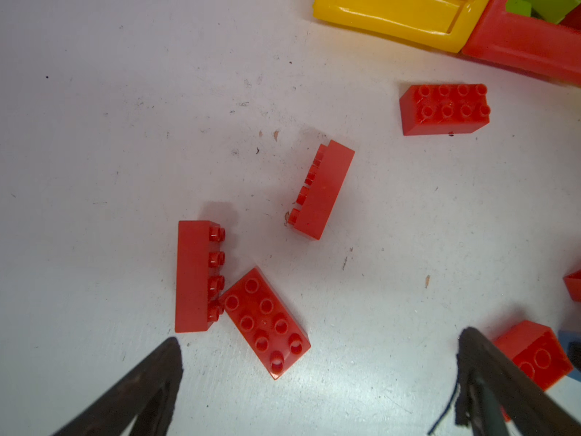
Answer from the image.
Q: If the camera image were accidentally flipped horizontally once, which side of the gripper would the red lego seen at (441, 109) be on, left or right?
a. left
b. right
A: a
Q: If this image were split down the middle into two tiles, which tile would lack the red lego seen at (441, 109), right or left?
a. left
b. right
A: a
